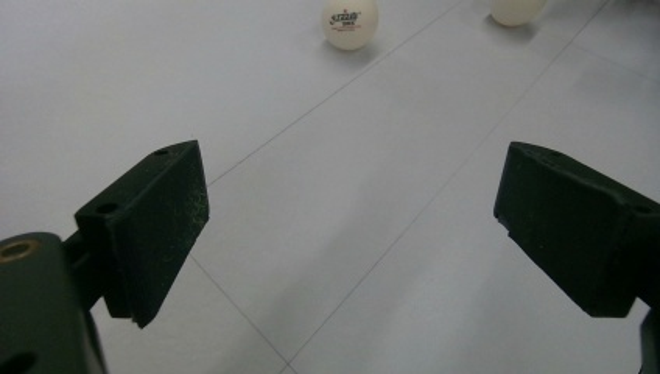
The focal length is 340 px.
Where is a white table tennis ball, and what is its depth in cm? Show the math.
Pixel: (349, 17)
Edges: (322, 24), (375, 24)
Apparent span = 375 - 322 = 53 px
True span ≈ 3.5 cm
Distance from the camera = focal length × true span / apparent span = 340 × 3.5 / 53 = 22.5 cm
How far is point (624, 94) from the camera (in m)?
0.23
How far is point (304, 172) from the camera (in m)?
0.18
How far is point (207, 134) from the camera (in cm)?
19.2
